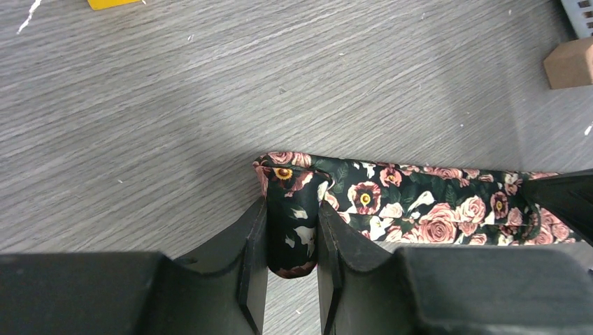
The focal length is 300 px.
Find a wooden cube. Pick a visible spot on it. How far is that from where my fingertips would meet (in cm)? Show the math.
Where the fingertips would meet: pixel (290, 205), depth ≈ 14.9 cm
Wooden cube: pixel (569, 61), depth ≈ 24.8 cm
Ahead = object depth - fingertip depth = 24.8 - 14.9 = 9.9 cm
Right of the fingertips ≈ 22.9 cm
Down from the fingertips ≈ -10.7 cm
Straight-line distance = √(ahead² + right² + down²) = √(9.9² + 22.9² + (-10.7)²) = 27.1 cm
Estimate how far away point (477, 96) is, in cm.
23.5
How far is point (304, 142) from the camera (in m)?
0.18
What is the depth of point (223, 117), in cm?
15.9
